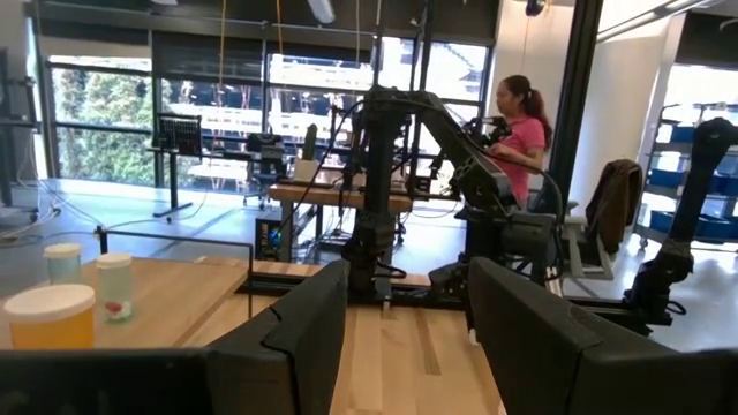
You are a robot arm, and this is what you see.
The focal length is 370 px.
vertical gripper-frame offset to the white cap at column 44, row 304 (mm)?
81 mm down
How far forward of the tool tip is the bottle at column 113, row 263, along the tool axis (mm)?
196 mm
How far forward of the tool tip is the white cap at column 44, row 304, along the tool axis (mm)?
103 mm
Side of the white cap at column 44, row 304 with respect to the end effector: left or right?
left
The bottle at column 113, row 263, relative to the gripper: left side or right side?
left
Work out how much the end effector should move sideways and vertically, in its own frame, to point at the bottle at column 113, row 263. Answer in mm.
242 mm left, 101 mm down
